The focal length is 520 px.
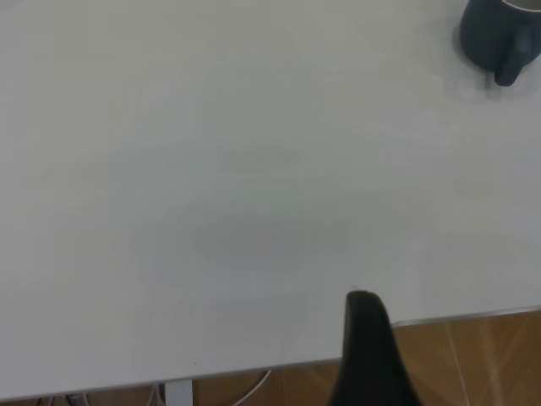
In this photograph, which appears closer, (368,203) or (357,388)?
(357,388)

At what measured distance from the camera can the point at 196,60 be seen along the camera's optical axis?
0.588 metres

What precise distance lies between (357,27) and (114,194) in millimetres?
333

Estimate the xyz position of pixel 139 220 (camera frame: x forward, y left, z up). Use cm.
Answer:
(50.9, 13.5, -1.1)

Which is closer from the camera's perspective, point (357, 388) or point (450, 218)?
point (357, 388)

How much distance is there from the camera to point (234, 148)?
1.774 ft

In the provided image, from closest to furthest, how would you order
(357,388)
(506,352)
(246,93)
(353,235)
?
(357,388) < (353,235) < (246,93) < (506,352)

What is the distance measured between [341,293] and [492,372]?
1.061 meters

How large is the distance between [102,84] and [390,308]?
15.24 inches

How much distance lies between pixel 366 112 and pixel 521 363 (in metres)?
1.088

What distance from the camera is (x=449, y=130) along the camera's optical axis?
546 millimetres

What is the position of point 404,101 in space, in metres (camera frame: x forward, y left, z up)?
(0.561, -0.138, 0.116)

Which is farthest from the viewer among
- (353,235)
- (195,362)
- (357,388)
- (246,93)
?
(246,93)

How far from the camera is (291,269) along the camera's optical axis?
0.487m

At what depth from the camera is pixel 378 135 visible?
54.5 cm

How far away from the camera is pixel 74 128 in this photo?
553 millimetres

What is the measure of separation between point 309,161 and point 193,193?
0.124 metres

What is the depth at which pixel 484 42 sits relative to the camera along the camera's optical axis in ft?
1.747

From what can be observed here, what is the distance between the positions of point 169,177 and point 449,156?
28.7 cm

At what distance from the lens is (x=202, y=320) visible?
1.538 ft

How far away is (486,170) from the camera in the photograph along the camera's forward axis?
527 millimetres

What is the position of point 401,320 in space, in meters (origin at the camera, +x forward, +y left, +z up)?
(0.467, -0.112, -0.100)

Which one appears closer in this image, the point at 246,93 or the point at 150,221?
the point at 150,221
